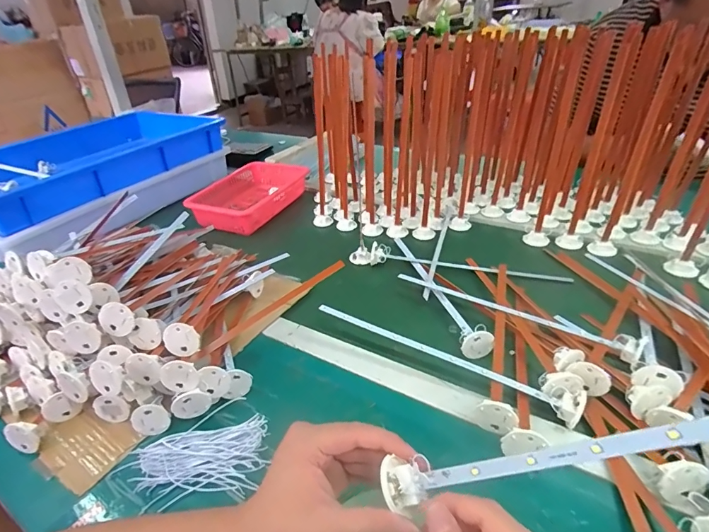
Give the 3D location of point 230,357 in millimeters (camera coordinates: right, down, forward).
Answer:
(-155, 114, 503)

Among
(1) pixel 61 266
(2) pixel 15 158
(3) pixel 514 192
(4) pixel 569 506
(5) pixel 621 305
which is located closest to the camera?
(4) pixel 569 506

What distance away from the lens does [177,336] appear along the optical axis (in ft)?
1.413

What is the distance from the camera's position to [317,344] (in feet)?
1.755

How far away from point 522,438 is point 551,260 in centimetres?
38.8

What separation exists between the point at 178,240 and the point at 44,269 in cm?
27.3

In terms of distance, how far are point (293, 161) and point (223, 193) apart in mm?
219

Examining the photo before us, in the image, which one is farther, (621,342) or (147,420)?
(621,342)

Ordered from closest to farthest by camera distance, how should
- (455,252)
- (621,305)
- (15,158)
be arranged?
(621,305) < (455,252) < (15,158)

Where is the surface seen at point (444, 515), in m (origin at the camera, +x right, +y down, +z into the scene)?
(0.051, 0.144, 0.247)

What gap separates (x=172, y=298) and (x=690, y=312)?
632 mm

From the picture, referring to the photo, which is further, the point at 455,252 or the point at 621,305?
the point at 455,252

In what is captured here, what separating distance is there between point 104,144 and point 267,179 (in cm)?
57.7

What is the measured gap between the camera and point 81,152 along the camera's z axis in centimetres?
113.0

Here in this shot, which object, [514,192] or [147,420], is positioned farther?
[514,192]

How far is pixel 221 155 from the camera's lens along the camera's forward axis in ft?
3.497

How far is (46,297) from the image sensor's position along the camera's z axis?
1.462ft

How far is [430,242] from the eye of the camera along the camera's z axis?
0.759m

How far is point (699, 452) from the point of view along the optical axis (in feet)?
1.287

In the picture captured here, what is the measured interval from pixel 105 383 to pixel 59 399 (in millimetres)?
93

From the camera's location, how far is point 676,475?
0.354 meters

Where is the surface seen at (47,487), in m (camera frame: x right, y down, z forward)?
(-0.314, 0.226, 0.393)

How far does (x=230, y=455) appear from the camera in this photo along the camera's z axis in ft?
1.311
